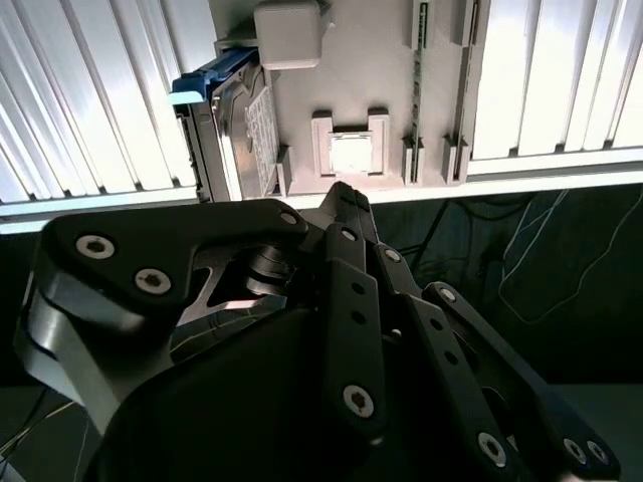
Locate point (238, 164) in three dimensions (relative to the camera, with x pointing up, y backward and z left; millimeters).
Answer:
(42, -221, 45)

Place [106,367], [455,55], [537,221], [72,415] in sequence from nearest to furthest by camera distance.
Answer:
[106,367] < [455,55] < [537,221] < [72,415]

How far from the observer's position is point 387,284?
0.110m

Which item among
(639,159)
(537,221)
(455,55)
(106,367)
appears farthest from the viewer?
(537,221)

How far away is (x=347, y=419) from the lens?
0.063 m

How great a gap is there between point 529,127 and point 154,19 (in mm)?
323

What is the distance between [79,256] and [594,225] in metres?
1.598

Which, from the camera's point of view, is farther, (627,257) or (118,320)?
(627,257)

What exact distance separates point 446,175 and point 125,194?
1.022 feet

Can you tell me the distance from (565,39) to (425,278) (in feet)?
4.043

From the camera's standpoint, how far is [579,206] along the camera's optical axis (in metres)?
1.297

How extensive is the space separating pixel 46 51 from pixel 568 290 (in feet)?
5.531

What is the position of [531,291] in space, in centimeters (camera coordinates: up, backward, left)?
(-20.0, -150.1, -80.6)

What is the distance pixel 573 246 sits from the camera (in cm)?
138.4

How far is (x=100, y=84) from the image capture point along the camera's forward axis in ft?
1.119

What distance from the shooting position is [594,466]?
7.8cm

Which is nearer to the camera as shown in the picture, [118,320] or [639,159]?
[118,320]

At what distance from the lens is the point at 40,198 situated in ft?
1.338

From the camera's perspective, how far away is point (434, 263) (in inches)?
56.74

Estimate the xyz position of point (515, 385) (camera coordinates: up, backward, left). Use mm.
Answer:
(-35, -95, -47)

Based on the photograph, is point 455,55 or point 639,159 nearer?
point 455,55

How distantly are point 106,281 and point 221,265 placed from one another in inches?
1.30

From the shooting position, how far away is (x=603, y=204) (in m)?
1.289
